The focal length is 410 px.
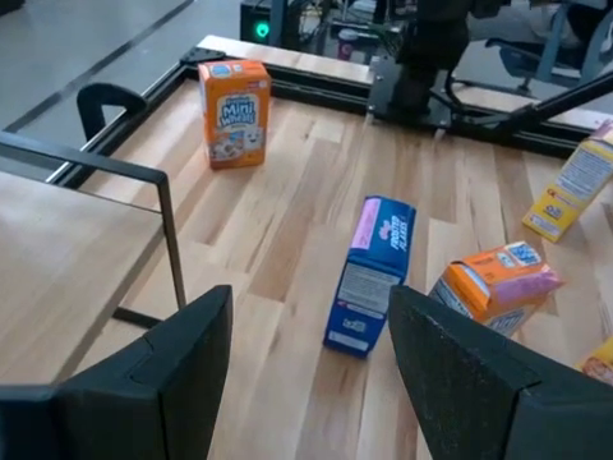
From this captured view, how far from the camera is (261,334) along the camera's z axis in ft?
1.222

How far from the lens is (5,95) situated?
2.173 m

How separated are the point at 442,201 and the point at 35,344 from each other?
0.471 meters

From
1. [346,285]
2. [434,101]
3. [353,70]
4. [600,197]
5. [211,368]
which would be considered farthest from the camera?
[353,70]

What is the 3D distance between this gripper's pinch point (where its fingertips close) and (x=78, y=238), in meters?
0.185

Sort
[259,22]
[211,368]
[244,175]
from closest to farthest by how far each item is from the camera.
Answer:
[211,368] → [244,175] → [259,22]

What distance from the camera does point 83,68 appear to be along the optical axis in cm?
248.5

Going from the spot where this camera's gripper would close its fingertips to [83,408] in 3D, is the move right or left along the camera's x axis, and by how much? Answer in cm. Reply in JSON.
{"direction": "left", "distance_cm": 2.4}

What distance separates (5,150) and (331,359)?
0.953ft

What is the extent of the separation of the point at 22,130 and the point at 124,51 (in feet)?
3.441

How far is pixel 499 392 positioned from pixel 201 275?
1.218 ft

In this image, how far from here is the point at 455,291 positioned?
0.970 ft

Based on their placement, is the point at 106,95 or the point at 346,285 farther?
the point at 106,95

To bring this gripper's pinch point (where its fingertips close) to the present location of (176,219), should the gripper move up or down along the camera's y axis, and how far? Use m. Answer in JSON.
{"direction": "up", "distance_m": 0.032}

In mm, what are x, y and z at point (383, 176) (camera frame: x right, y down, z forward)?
(102, -71, 561)

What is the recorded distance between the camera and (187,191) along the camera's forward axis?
1.620ft

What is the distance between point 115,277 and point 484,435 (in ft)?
0.662

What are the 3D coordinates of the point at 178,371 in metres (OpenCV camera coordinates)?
(-0.020, 0.022, 0.064)

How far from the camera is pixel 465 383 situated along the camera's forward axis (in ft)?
0.238

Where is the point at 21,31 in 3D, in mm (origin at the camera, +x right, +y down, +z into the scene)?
(-2003, -1395, 2754)

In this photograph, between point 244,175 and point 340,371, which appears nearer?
point 340,371

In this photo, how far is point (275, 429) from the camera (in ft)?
1.037

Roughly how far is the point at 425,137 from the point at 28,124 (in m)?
2.136

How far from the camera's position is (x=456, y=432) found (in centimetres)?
7.6

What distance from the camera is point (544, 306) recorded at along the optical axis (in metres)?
0.437

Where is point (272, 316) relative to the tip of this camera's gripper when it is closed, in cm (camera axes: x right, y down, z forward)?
(-3.5, 6.1, 27.7)

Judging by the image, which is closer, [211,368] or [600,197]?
[211,368]
